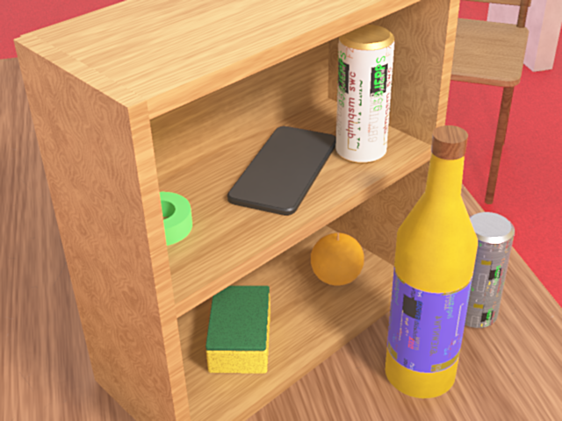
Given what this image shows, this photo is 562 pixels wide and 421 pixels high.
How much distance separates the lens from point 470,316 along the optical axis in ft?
2.93

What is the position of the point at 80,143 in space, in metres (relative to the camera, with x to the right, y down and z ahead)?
(-0.156, -0.052, 0.608)

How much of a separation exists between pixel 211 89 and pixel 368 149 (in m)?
0.27

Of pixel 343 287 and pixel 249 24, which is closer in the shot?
pixel 249 24

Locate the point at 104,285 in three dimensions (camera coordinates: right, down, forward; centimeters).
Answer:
(-15.9, 6.8, 70.6)

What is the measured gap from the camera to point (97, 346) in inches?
31.38

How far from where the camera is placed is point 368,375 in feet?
2.79

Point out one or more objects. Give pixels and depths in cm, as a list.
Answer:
- can [488, 267]: 84.6 cm
- bottle [432, 276]: 72.5 cm

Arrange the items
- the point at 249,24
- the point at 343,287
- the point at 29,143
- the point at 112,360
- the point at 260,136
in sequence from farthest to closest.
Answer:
1. the point at 29,143
2. the point at 343,287
3. the point at 260,136
4. the point at 112,360
5. the point at 249,24

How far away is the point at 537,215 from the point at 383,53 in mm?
1946

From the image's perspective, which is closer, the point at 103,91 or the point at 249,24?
the point at 103,91

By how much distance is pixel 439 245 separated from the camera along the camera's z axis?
2.331ft

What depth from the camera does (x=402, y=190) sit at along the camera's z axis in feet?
2.96

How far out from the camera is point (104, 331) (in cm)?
76.2

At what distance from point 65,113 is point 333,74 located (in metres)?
0.39

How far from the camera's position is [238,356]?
0.82 m

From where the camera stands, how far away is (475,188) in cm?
266.2

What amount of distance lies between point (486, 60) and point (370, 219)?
5.280 feet
